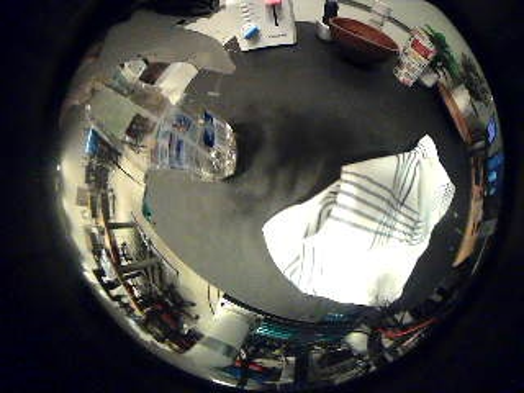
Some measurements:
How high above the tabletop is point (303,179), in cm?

0.0 cm

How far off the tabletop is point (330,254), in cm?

6.2 cm

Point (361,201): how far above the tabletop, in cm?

8.5 cm

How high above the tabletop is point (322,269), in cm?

5.5 cm

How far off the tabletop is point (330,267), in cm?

5.6 cm

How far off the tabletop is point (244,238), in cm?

0.0 cm

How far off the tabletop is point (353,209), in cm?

8.7 cm

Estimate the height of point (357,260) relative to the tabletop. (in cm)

6.1 cm

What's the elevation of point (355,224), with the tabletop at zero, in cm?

8.4 cm

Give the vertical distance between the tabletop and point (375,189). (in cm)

8.0 cm

